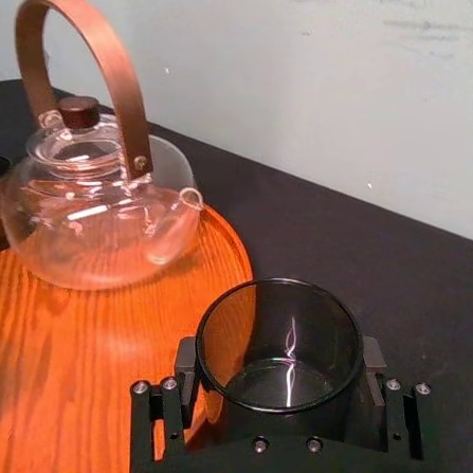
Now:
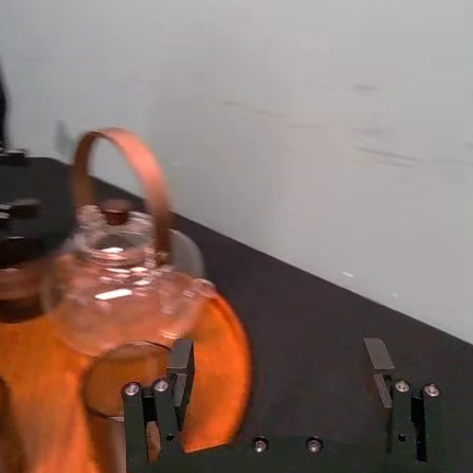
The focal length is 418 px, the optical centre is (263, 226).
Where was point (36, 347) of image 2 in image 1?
[6, 281]
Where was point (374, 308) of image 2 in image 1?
[400, 222]
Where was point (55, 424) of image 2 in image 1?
[26, 368]
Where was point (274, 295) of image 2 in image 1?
[283, 213]
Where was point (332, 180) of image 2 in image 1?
[349, 69]
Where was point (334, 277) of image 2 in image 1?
[352, 190]
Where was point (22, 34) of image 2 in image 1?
out of view
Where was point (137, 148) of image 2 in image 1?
[89, 15]
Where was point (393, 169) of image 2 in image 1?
[427, 46]
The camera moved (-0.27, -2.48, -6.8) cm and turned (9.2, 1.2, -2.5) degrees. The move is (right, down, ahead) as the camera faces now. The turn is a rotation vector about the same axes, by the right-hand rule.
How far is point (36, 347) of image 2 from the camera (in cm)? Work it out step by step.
Match in image 1: (6, 281)
Lens distortion: small
Without the rotation = (6, 281) rotated by (-9.2, -1.2, 2.5) degrees = (-19, 340)
Parallax in x = -19 - 36 = -55 px
Pixels from centre = -19 - 263 = -282 px
Depth = (focal length * move right - pixels from centre * move ahead) / parallax = (418 * (-0.27) - (-282) * (-6.8)) / (-55) = (-112.86 - 1917.6) / (-55) = -2030.46 / (-55) = 36.9 cm
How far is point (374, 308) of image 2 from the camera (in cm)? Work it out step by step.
Match in image 1: (400, 222)
Lens distortion: small
Without the rotation = (400, 222) rotated by (-9.2, -1.2, 2.5) degrees = (391, 295)
Parallax in x = 391 - 374 = 17 px
Pixels from centre = 391 - 263 = 128 px
Depth = (focal length * move right - pixels from centre * move ahead) / parallax = (418 * (-0.27) - 128 * (-6.8)) / 17 = (-112.86 - (-870.4)) / 17 = 757.54 / 17 = 44.6 cm
